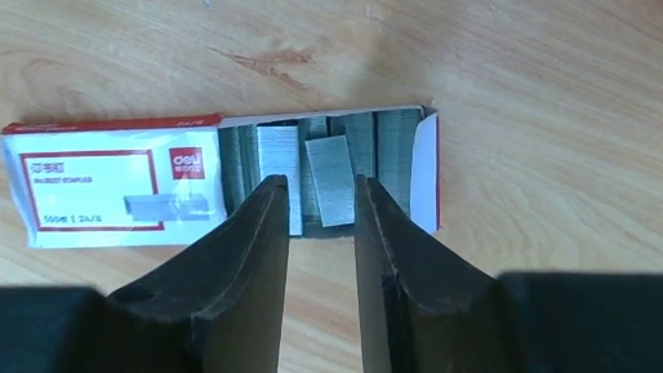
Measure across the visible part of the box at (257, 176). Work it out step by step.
True size ≈ 13.1 cm
Edge pixels: (11, 187), (438, 169)
Apparent size = √((438 - 11)² + (187 - 169)²) = 427 px
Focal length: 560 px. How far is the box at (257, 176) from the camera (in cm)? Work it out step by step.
Depth = focal length × true size / apparent size = 560 × 13.1 / 427 = 17.2 cm
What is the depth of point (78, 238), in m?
0.175
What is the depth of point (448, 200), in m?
0.175
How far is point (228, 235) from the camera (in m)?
0.100
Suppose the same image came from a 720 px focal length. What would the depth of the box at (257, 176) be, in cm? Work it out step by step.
Depth = focal length × true size / apparent size = 720 × 13.1 / 427 = 22.1 cm
